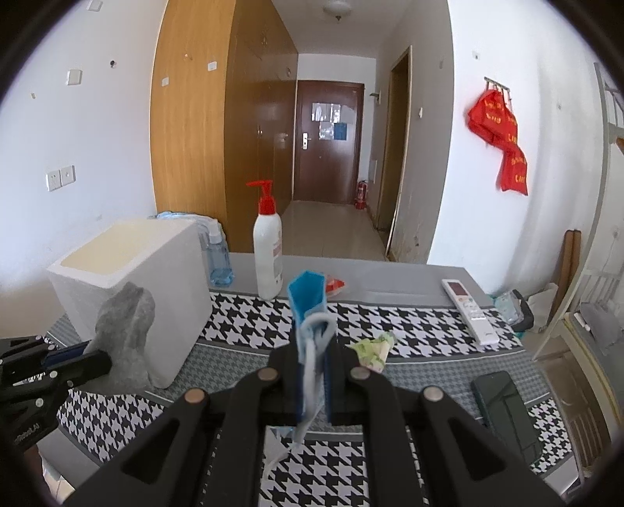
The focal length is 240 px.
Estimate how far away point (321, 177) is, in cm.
365.2
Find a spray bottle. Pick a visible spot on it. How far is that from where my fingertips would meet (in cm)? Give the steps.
Where the fingertips would meet: at (314, 331), depth ≈ 12.9 cm
Spray bottle: at (267, 229), depth ≈ 35.5 cm
Ahead = object depth − fingertip depth = 35.5 − 12.9 = 22.6 cm
Right of the fingertips ≈ -6.9 cm
Down from the fingertips ≈ -9.1 cm
Distance = √(ahead² + right² + down²) = √(22.6² + (-6.9)² + (-9.1)²) = 25.3 cm
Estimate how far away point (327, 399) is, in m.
0.072
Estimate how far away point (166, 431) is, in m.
0.049
